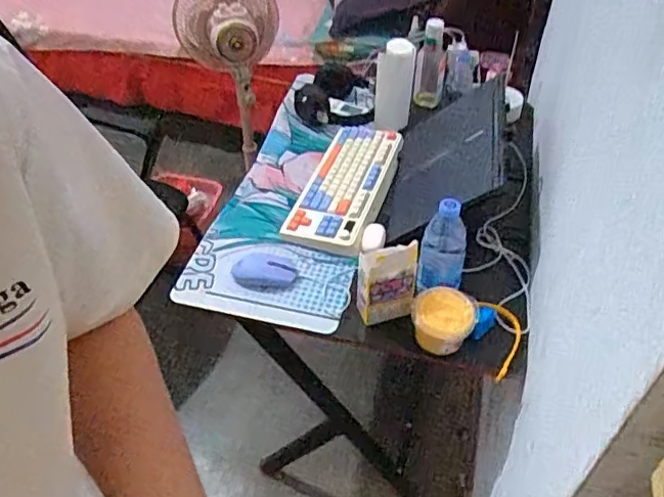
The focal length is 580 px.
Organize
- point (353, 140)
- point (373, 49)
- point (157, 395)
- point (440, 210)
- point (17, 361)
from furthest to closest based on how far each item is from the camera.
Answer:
1. point (373, 49)
2. point (353, 140)
3. point (440, 210)
4. point (157, 395)
5. point (17, 361)

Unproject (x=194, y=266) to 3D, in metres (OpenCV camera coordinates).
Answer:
(-0.245, 0.032, 1.043)

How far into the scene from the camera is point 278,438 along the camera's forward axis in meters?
1.391

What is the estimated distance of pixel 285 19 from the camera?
2.089 m

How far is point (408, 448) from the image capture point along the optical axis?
4.162ft

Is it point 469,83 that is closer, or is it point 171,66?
point 469,83

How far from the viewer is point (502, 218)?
1107mm

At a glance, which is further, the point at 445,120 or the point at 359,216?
the point at 445,120

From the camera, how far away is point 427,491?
1307 millimetres

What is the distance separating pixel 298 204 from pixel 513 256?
41.8cm

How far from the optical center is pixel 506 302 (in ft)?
3.392

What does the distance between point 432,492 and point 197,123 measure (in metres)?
1.676

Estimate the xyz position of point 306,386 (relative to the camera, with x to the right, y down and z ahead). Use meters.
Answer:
(-0.051, 0.278, 1.185)

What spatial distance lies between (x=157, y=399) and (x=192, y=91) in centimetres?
193.8

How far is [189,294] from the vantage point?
1.007 m

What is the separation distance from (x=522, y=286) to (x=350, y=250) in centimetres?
30.9

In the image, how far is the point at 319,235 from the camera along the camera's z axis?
107.4cm

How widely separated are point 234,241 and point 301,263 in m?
0.137

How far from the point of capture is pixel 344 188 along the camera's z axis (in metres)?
1.168

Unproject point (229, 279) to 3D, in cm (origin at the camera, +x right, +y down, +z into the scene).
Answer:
(-17.9, 5.4, 102.1)

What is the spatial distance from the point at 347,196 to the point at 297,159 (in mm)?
157

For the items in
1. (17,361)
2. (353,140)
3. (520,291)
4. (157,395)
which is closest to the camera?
(17,361)
